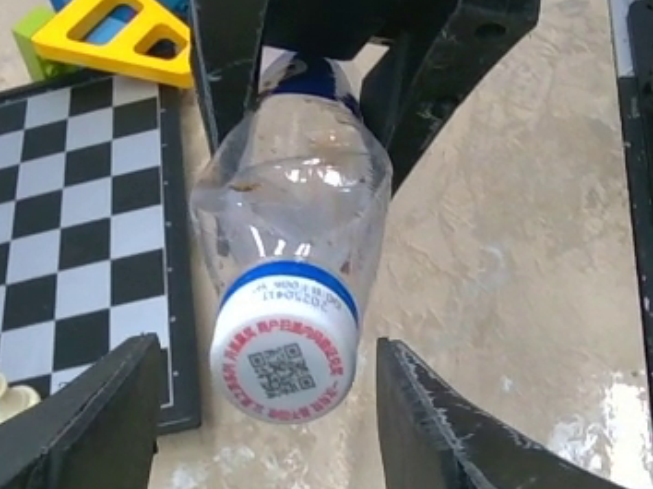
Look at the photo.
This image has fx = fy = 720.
check: width of the white cap at pixel <286, 322> < 6 centimeters?
yep
The white cap at pixel <286, 322> — depth? Tell me briefly.
From the lens, the white cap at pixel <286, 322> is about 13.7 centimeters away.
